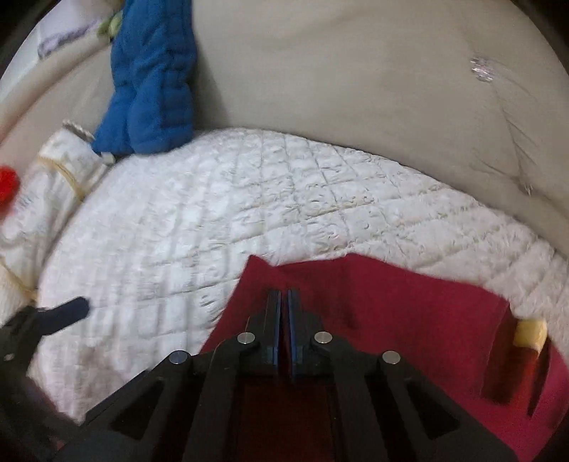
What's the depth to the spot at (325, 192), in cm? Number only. 19
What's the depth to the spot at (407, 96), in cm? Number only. 16
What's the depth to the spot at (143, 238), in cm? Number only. 21
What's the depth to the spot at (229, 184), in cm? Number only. 23
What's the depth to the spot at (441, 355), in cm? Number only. 7
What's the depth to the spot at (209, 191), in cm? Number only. 23
